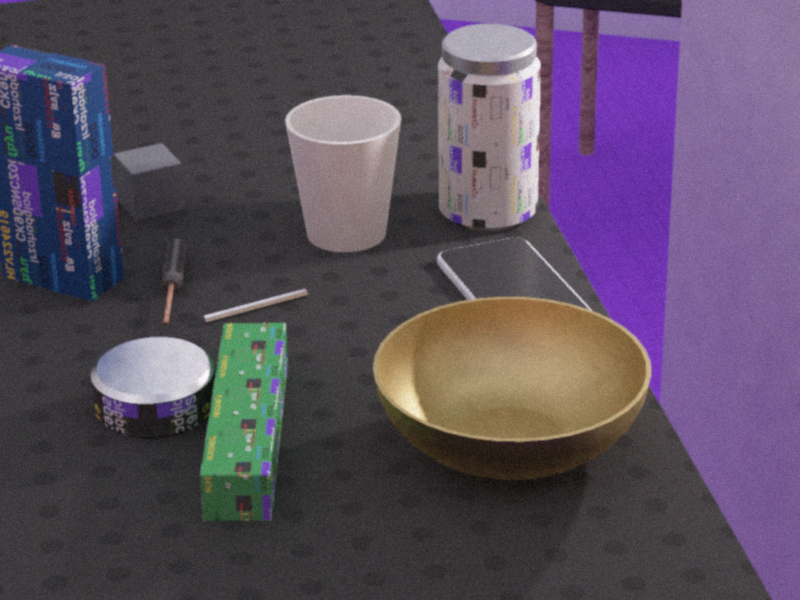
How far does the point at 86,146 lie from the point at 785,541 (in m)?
0.945

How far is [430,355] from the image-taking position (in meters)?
1.479

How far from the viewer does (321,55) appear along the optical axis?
2.027 m

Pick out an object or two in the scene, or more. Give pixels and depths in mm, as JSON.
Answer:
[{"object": "cup", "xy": [344, 170], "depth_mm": 1636}, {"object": "screwdriver", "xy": [173, 271], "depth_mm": 1626}]

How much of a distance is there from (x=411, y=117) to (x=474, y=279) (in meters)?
0.318

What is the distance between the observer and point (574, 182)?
12.103 ft

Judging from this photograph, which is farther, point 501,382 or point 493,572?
point 501,382

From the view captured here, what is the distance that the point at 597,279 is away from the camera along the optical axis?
3.388 meters

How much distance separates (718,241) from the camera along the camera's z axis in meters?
2.285

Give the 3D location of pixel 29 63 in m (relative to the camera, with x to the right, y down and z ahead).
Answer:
(-0.272, -0.173, 1.564)

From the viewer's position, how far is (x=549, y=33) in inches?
129.03

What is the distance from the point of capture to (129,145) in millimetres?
1859

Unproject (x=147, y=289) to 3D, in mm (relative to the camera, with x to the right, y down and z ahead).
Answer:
(-194, -8, 1635)

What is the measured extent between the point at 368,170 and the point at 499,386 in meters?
0.242

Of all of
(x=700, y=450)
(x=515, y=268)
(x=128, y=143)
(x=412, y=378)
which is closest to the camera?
(x=412, y=378)

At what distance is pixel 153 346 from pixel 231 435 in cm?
13.2

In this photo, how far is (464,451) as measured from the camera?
134.8cm

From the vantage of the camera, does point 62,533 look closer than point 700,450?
Yes
